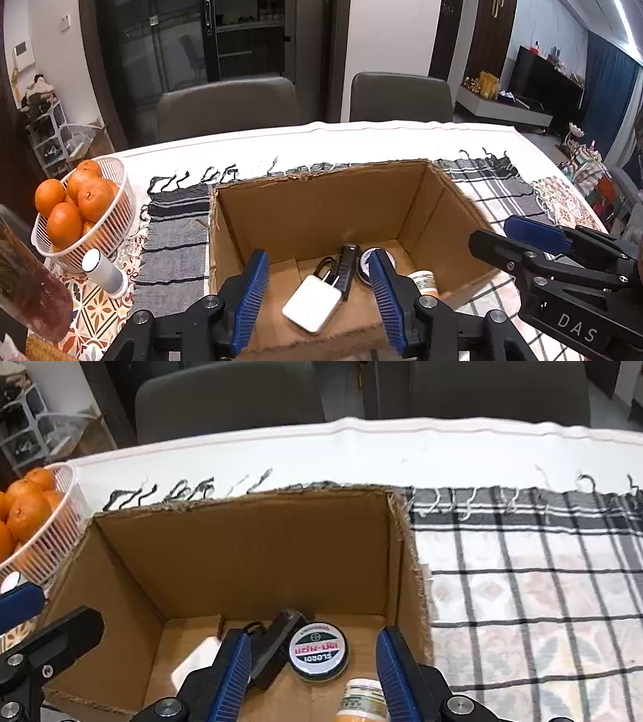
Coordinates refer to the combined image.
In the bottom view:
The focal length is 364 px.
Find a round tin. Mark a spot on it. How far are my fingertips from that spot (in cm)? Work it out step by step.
Where the fingertips would meet: at (314, 644), depth ~ 12.9 cm
Round tin: at (319, 652), depth ~ 27.5 cm
Forward = object depth - fingertip depth = 27.5 - 12.9 = 14.6 cm
Right of the fingertips ~ 0.5 cm
Down from the fingertips ~ 4.7 cm
Straight-line distance = sqrt(forward**2 + right**2 + down**2) = sqrt(14.6**2 + 0.5**2 + 4.7**2) = 15.3 cm
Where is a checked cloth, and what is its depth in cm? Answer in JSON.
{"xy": [571, 610], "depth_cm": 28.5}
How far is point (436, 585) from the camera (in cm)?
33.5
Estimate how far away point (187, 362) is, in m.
1.40
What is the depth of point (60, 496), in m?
0.47
